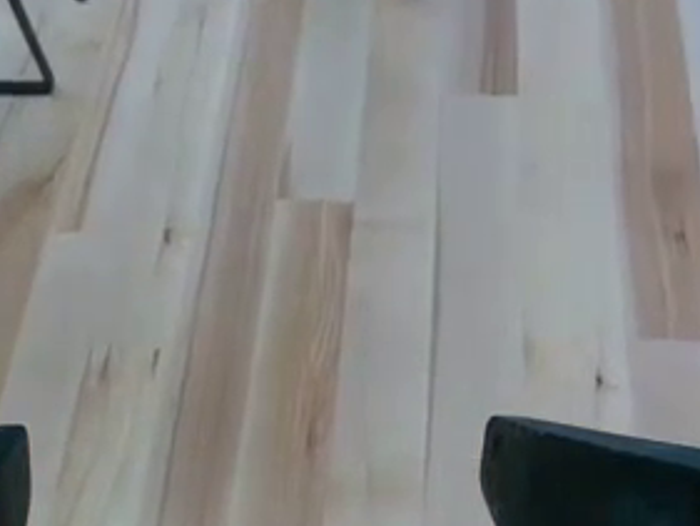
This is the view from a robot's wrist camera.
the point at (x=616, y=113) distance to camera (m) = 0.498
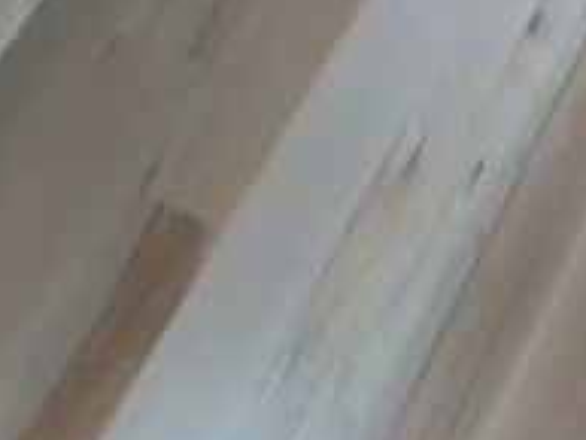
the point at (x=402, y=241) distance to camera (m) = 0.407
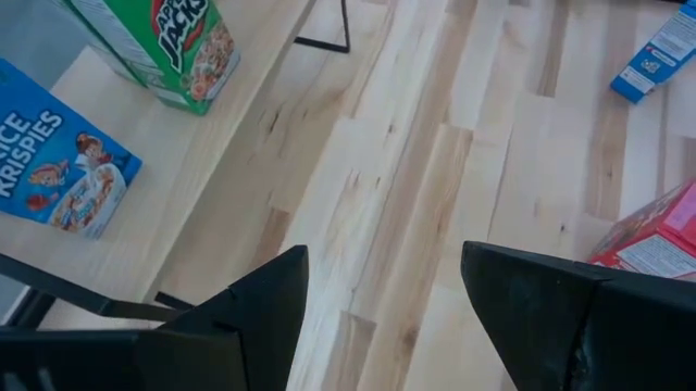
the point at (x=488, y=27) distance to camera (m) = 0.516
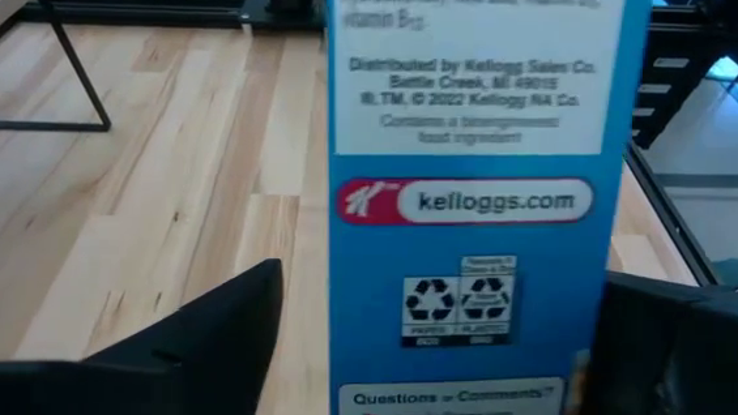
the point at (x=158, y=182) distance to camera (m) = 0.376
